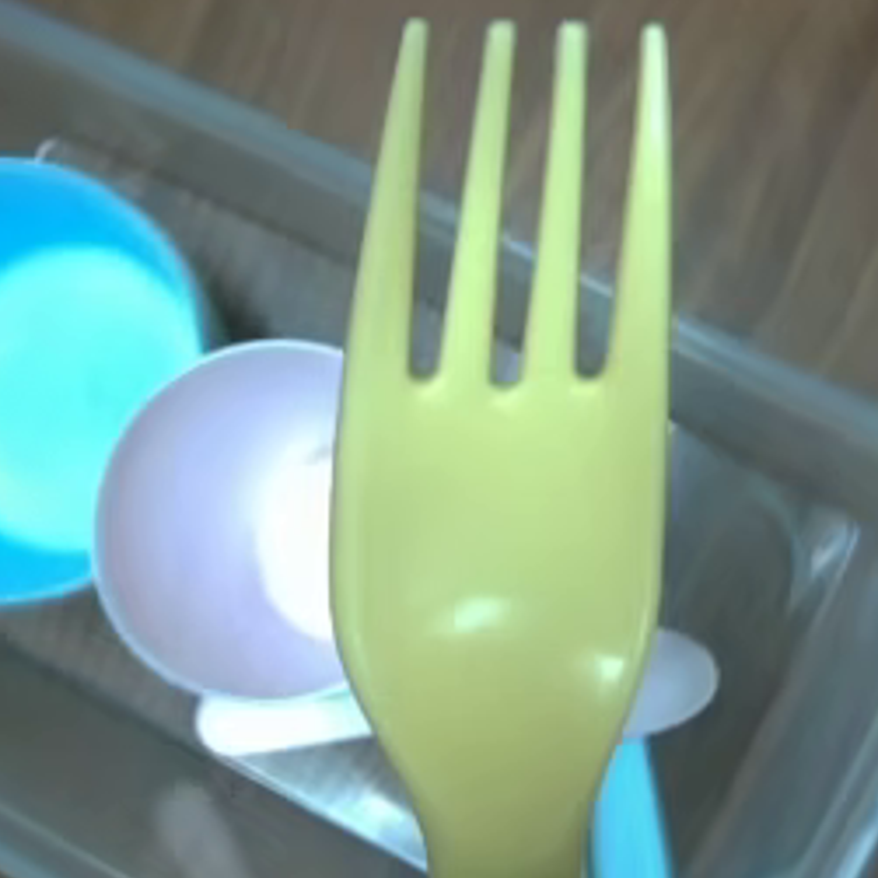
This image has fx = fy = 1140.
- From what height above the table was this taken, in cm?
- 35.0 centimeters.
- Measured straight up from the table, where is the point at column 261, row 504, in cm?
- 12.2 centimeters.
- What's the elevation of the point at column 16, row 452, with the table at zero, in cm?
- 1.6 centimeters.
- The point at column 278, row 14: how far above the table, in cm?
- 0.0 centimeters.
